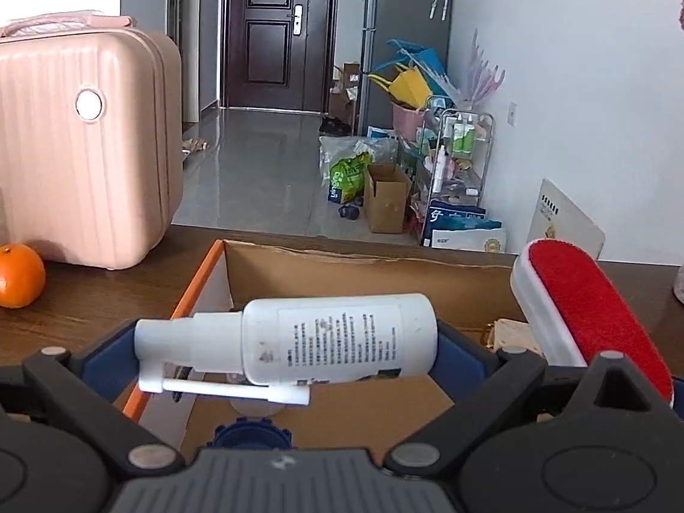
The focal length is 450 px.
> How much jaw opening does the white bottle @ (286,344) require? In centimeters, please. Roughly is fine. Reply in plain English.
To fit around the white bottle @ (286,344), the fingers should spread 3 cm.
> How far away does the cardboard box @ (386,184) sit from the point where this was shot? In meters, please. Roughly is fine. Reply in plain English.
The distance from the camera to the cardboard box @ (386,184) is 2.15 m.
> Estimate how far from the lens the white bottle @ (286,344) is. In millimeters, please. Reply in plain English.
Relative to the camera, the white bottle @ (286,344) sits at a depth of 126 mm.
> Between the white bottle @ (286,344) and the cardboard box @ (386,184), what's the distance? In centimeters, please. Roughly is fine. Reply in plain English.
The distance from the white bottle @ (286,344) to the cardboard box @ (386,184) is 209 cm.
